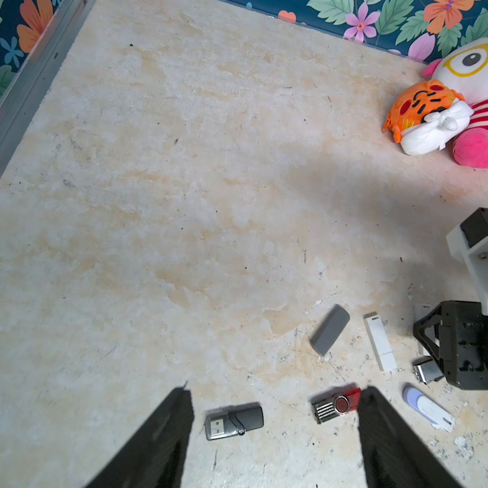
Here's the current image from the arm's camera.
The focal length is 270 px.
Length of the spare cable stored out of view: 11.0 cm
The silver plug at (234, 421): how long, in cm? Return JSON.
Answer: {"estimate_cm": 5.4}
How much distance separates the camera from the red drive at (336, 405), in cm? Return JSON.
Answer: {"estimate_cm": 27.6}
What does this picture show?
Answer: Several USB sticks lie on a worn, pale surface near black gripper fingers, with plush toys and a floral-patterned border at the top.
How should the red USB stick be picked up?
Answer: Gently, by the sides of its body.
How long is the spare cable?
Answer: The spare cable is 11.0 cm long.
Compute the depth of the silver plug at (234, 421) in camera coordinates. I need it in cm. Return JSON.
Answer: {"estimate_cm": 25.7}
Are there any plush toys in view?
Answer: Yes, there are plush toys in the top right corner.
